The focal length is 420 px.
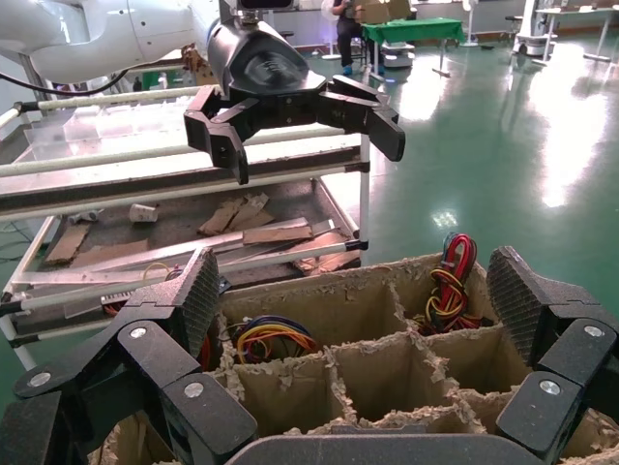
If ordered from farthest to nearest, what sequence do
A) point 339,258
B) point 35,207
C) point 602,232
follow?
point 602,232 → point 339,258 → point 35,207

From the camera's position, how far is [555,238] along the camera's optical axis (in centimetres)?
211.9

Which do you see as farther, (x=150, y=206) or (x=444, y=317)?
(x=150, y=206)

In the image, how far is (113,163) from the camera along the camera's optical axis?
1.162m

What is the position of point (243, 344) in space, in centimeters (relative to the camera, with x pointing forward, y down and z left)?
(41.5, 11.0, 6.5)

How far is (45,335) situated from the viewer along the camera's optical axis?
1.235 meters

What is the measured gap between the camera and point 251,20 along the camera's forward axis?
375 millimetres

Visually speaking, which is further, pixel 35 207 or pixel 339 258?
pixel 339 258

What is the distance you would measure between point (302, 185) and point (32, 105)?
3.409 feet

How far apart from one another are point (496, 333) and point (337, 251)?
963 mm

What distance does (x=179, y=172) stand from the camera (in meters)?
1.099

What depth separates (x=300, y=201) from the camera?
5.740ft

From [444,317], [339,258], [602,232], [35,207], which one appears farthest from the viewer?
[602,232]

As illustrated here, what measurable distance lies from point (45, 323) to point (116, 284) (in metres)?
0.216

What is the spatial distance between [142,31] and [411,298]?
46.8cm

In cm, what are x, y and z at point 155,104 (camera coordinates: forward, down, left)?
(152.6, -45.8, 55.0)

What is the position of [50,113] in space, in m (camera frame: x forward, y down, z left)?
(1.539, -0.426, 0.929)

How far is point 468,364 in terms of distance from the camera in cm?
44.2

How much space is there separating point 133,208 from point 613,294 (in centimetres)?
203.0

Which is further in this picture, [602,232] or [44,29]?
[602,232]

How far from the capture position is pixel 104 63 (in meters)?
0.547

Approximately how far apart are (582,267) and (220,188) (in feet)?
5.723

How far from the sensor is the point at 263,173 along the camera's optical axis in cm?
113.1
